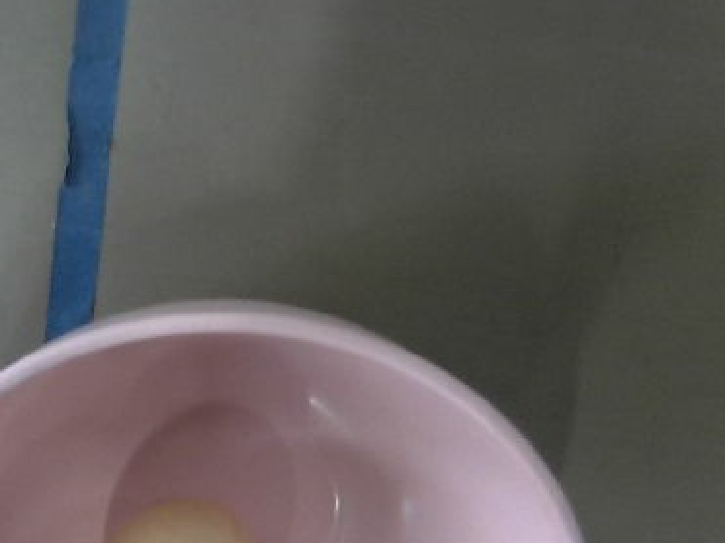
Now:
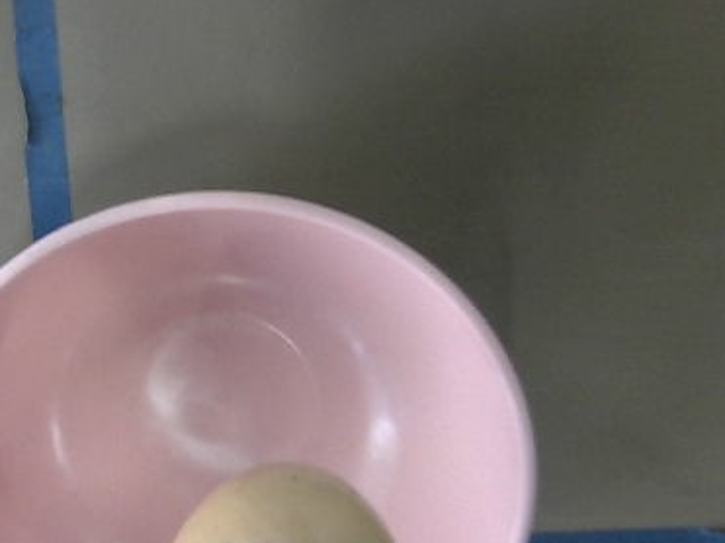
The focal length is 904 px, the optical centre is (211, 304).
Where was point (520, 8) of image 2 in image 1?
[644, 138]
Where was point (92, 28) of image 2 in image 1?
[162, 68]
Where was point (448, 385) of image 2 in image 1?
out of view
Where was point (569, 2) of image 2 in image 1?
[698, 142]
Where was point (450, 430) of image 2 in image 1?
out of view
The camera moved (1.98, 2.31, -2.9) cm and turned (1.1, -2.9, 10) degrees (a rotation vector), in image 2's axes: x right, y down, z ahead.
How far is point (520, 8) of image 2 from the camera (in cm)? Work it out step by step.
Same point in image 1: (644, 138)
Lens distortion: small
With the camera's turn undone = (644, 138) rotated by (-1.1, 2.9, -10) degrees = (664, 74)
Shift in x = 664 - 520 = 144 px
Pixels from centre = 664 - 211 = 453 px
Depth = (focal length * move right - pixels from centre * move ahead) / shift = (904 * 1.98 - 453 * (-2.9)) / 144 = (1789.92 - (-1313.7)) / 144 = 3103.62 / 144 = 21.6 cm
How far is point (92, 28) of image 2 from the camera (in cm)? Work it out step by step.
Same point in image 1: (162, 68)
Lens distortion: small
With the camera's turn undone = (162, 68) rotated by (-1.1, 2.9, -10) degrees = (169, 95)
Shift in x = 169 - 92 = 77 px
Pixels from centre = 169 - 211 = -42 px
Depth = (focal length * move right - pixels from centre * move ahead) / shift = (904 * 1.98 - (-42) * (-2.9)) / 77 = (1789.92 - 121.8) / 77 = 1668.12 / 77 = 21.7 cm
